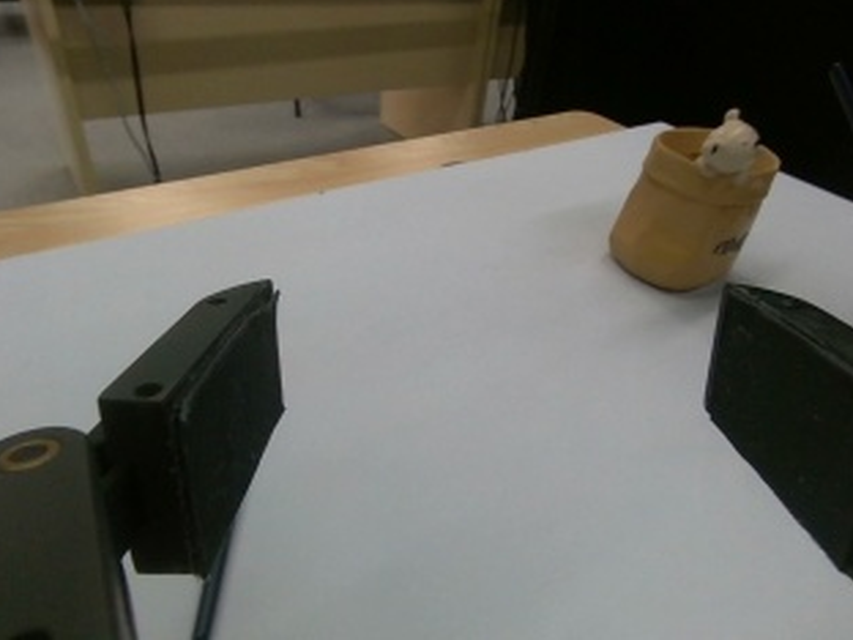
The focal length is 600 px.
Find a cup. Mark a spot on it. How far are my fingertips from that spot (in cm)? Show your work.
Where the fingertips would meet: pixel (486, 322), depth ≈ 11.2 cm
Cup: pixel (687, 222), depth ≈ 33.6 cm
Ahead = object depth - fingertip depth = 33.6 - 11.2 = 22.4 cm
Right of the fingertips ≈ 13.4 cm
Down from the fingertips ≈ -5.3 cm
Distance = √(ahead² + right² + down²) = √(22.4² + 13.4² + (-5.3)²) = 26.6 cm
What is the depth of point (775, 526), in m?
0.233
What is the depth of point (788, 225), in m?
0.450
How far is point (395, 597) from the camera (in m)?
0.196
